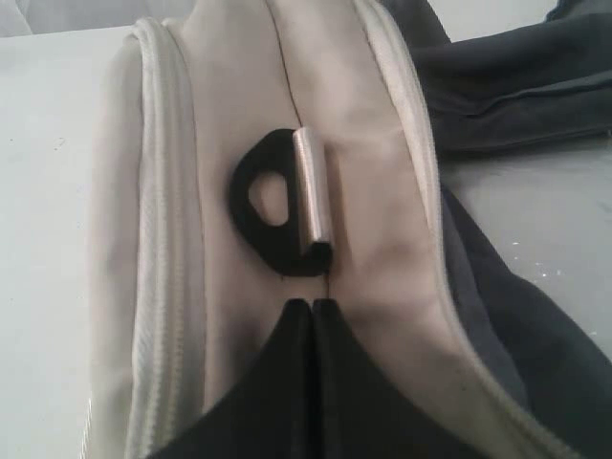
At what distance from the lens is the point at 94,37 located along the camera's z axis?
0.642 m

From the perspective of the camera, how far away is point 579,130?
284mm

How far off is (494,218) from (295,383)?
24.8 cm

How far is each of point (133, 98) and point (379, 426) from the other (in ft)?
0.415

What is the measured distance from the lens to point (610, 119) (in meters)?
0.283

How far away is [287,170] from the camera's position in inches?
6.40

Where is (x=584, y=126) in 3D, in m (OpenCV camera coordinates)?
(0.167, -0.049, 0.283)

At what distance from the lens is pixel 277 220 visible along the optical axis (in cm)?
15.4

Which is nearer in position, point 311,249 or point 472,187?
point 311,249

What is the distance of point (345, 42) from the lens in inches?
8.02

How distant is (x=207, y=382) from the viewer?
11.0 cm

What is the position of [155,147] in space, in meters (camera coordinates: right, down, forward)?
(-0.043, -0.018, 0.136)

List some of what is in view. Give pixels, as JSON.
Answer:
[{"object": "black D-ring clip", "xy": [282, 205]}]

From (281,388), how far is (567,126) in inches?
10.68

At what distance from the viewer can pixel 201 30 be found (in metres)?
0.195

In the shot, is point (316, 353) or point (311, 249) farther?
point (311, 249)

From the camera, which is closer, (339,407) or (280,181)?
(339,407)

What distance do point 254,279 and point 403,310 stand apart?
4.4 cm
